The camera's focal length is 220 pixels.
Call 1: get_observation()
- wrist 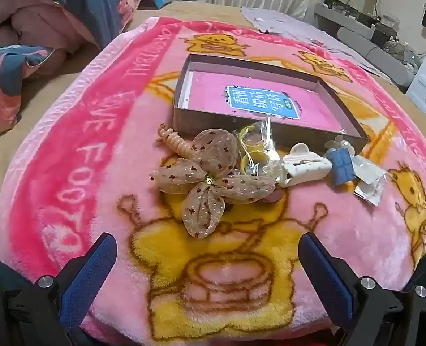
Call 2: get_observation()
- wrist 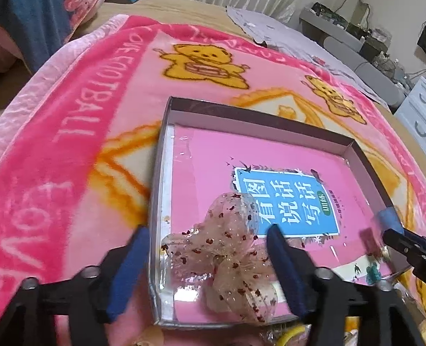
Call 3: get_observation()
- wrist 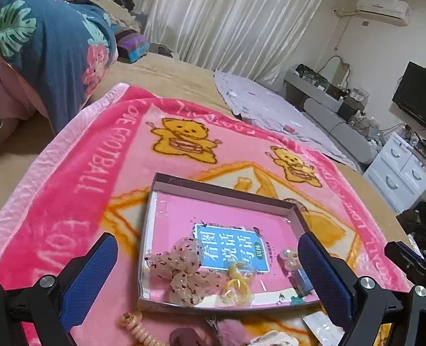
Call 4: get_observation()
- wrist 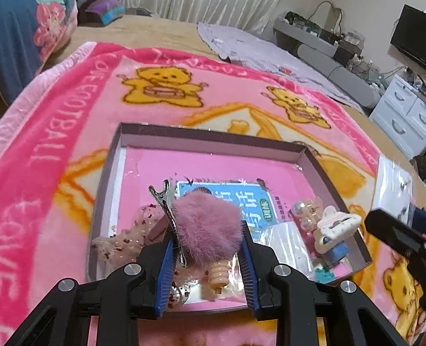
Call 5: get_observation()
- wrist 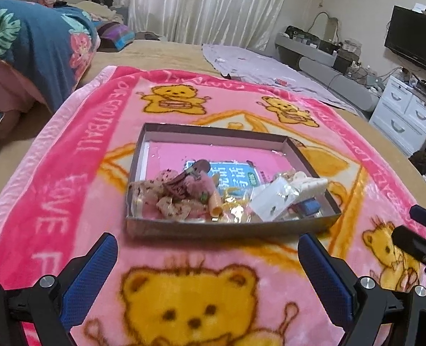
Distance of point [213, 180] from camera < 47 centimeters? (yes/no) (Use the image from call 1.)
Yes
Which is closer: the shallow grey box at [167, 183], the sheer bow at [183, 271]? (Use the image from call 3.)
The sheer bow
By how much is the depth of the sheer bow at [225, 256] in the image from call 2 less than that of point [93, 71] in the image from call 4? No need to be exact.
28 centimeters
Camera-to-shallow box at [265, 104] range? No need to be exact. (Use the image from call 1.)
36 centimeters
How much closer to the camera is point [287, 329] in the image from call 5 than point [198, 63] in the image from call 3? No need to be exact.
230 centimeters
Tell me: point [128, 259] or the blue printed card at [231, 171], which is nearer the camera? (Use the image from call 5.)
Point [128, 259]
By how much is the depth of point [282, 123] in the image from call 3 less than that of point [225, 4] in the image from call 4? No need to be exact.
105 centimeters
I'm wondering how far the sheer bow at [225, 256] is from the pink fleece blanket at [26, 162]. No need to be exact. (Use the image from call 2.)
22 centimeters
